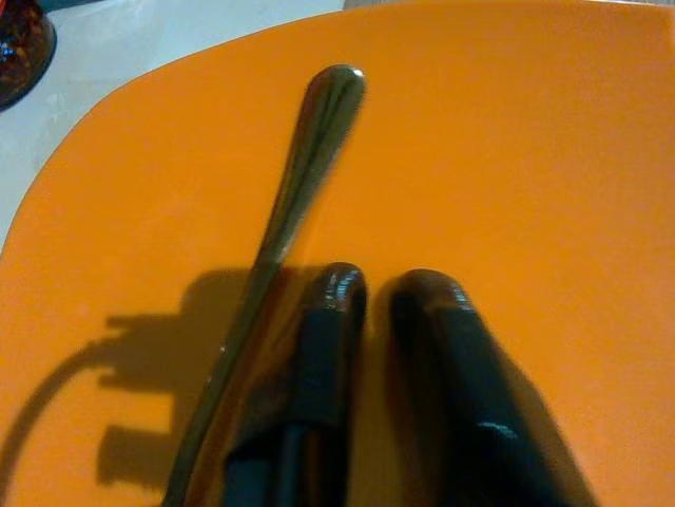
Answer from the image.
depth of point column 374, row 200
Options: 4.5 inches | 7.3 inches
4.5 inches
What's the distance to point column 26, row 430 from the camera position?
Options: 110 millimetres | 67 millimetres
110 millimetres
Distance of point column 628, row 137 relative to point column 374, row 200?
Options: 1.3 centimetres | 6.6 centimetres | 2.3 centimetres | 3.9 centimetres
6.6 centimetres
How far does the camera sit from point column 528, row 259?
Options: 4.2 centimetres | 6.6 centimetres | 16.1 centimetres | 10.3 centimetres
10.3 centimetres
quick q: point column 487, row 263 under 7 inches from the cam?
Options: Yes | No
Yes
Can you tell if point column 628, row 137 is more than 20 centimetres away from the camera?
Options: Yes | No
No
